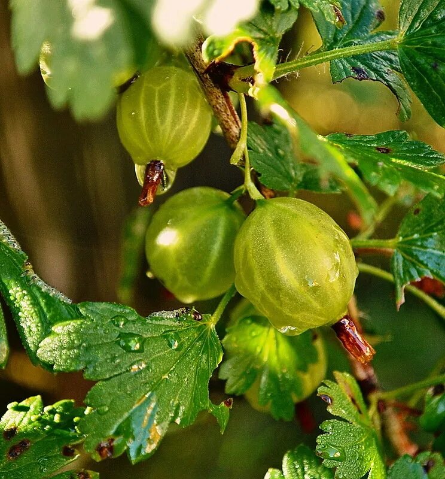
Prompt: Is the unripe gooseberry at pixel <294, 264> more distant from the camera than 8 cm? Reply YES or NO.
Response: YES

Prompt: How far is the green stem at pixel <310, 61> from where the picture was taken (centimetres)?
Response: That's 11.6 cm.

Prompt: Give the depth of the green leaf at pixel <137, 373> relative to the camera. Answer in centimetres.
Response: Around 11.2 cm.

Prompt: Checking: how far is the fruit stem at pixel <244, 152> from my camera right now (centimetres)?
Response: The camera is 12.2 cm from the fruit stem at pixel <244, 152>.

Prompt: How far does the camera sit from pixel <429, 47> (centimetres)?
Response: Roughly 12.2 cm from the viewpoint.

